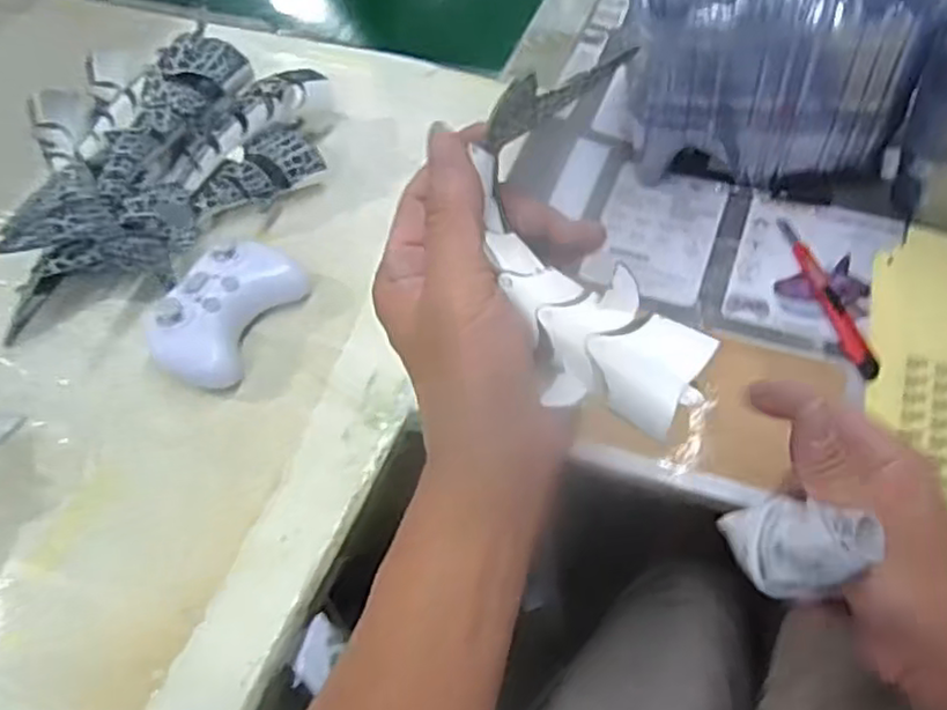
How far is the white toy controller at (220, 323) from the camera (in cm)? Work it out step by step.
Endpoints: (274, 248), (171, 377)
Real size ≈ 11.4 cm
Apparent size = sqrt((274 - 171)^2 + (377 - 248)^2) = 165 px
Focal length ≈ 770 px
Distance = focal length * real size / apparent size = 770 * 11.4 / 165 = 53.2 cm
